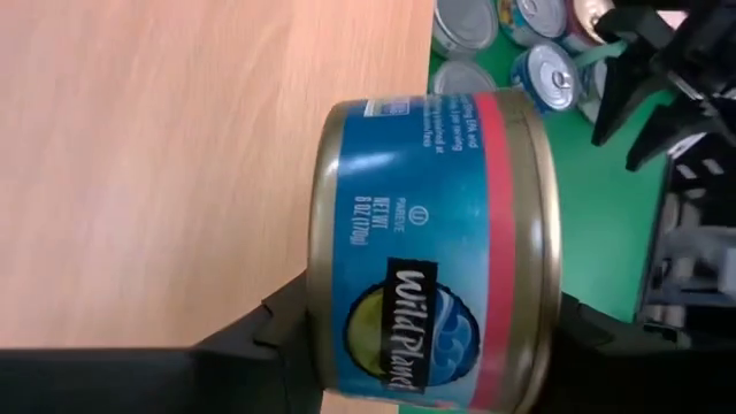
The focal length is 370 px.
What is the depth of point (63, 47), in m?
0.131
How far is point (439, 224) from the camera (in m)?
0.063
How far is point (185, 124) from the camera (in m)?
0.146
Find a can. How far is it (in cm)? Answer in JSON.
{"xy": [437, 247], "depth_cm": 6.2}
